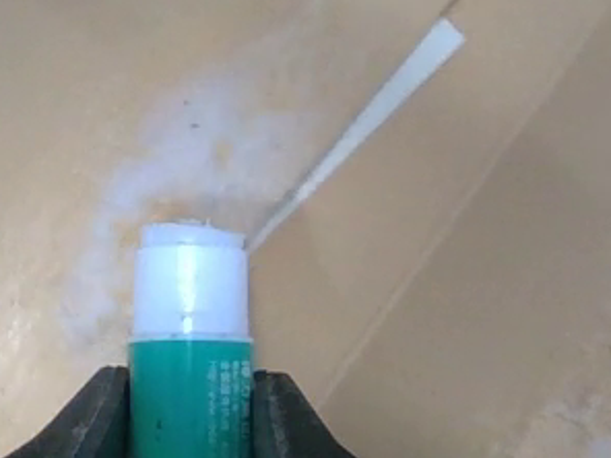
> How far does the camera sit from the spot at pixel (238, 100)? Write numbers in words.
Fifteen centimetres
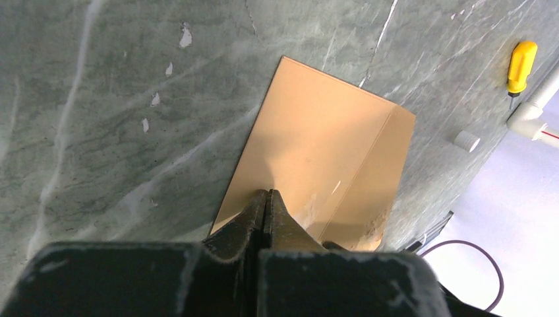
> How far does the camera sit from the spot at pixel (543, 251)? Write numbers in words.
Sixty-one centimetres
